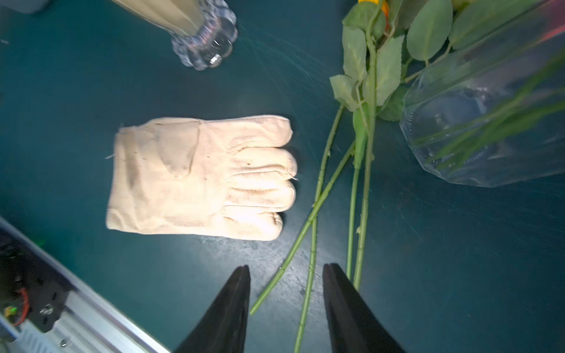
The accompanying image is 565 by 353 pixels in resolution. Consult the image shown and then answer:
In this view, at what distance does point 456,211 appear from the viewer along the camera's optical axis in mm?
204

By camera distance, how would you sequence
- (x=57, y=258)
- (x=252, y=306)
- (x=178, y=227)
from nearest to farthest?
1. (x=252, y=306)
2. (x=178, y=227)
3. (x=57, y=258)

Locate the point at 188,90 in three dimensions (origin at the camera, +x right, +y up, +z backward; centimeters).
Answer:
(-13.0, 9.9, -27.4)

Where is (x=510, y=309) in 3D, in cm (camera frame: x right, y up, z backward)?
(21.8, -12.8, -19.0)

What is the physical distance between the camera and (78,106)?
1.021 ft

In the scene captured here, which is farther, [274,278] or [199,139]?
[199,139]

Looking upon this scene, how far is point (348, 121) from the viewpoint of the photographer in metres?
0.230

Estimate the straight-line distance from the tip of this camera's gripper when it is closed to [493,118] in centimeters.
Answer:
15.5

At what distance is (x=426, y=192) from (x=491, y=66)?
0.125m

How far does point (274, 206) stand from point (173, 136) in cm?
16.1

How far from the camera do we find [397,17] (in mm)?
186

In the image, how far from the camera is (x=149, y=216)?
0.264m

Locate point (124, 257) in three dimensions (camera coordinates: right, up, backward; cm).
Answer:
(-22.0, -11.8, -27.5)

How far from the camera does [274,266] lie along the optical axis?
0.235m

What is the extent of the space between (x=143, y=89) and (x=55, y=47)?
201mm

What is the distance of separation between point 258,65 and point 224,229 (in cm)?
19.9

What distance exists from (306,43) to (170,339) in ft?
1.278

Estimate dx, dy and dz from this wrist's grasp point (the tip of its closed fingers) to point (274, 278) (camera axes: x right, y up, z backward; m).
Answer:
(-0.010, -0.070, -0.136)

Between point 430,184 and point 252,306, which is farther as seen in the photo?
point 252,306

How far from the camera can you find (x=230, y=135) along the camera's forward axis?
25.1 cm

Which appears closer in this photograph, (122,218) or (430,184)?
(430,184)

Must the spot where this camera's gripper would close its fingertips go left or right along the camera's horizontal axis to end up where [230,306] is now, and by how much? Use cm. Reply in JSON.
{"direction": "left", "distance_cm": 2.0}

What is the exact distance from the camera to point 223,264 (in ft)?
0.811

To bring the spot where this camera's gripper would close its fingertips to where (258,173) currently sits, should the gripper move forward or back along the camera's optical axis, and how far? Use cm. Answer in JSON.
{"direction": "forward", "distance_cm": 14.4}

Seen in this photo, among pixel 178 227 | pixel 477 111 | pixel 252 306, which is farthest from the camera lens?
pixel 178 227

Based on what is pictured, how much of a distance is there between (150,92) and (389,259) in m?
0.369

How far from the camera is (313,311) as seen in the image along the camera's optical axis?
0.730 ft
